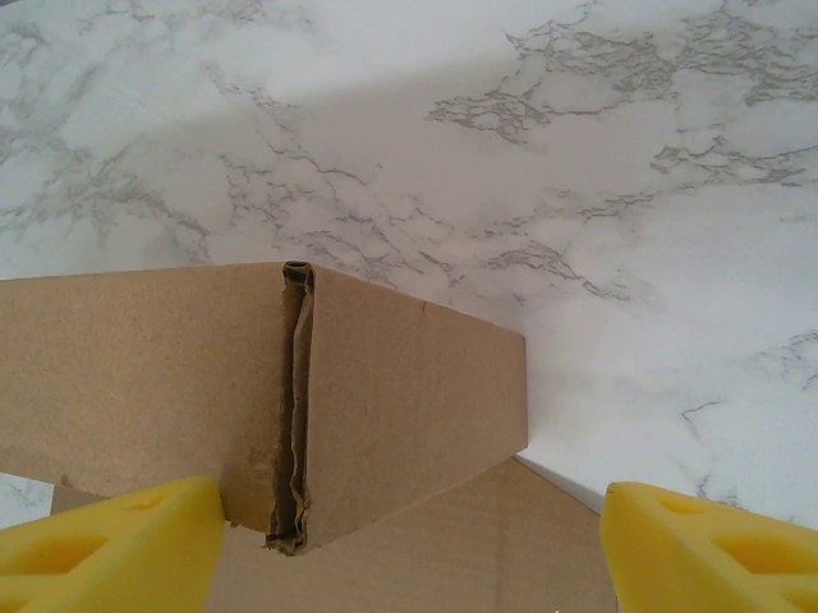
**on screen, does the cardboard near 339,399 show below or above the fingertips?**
above

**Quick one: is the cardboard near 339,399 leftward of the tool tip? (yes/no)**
yes

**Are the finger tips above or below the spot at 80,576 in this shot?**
above

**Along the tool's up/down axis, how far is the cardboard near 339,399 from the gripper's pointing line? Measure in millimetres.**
up: 15

